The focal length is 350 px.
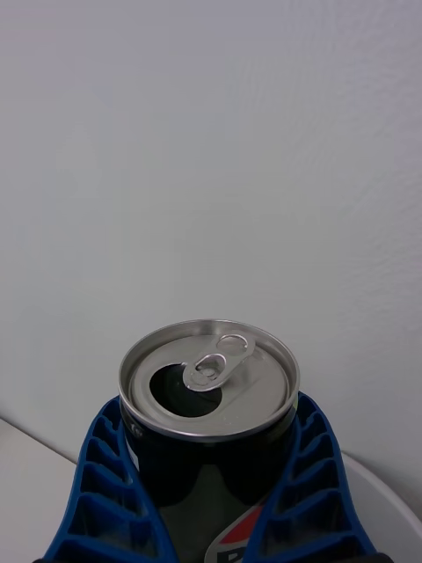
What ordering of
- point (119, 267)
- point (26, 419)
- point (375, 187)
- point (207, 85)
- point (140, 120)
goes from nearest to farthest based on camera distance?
point (375, 187), point (207, 85), point (140, 120), point (119, 267), point (26, 419)

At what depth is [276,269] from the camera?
205 mm

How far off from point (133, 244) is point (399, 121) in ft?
0.597

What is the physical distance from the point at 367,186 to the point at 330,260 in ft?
0.138

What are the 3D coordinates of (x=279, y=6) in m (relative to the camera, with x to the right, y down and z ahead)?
(0.031, -0.122, 0.150)

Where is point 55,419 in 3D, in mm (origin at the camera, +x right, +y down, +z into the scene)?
(-221, 197, 499)

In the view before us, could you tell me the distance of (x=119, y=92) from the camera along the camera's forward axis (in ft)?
0.686

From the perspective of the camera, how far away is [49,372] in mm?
437

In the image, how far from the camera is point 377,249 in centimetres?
17.0

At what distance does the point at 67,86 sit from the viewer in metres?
0.227

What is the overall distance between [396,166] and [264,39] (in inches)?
3.32

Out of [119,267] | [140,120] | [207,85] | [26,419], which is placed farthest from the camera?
[26,419]

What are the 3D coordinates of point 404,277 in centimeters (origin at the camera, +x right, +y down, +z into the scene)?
(9.7, -0.3, 16.9)

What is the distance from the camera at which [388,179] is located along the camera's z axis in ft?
0.509

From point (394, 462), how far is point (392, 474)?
1.3cm

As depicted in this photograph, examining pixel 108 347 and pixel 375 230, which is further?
pixel 108 347

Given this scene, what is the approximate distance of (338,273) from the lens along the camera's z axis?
0.610 feet

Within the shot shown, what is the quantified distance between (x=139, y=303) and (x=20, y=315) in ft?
0.685

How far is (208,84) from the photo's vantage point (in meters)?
0.180

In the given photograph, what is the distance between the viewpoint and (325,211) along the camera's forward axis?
0.176m

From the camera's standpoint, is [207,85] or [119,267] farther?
[119,267]

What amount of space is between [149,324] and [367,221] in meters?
0.186

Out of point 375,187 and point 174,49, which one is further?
point 174,49
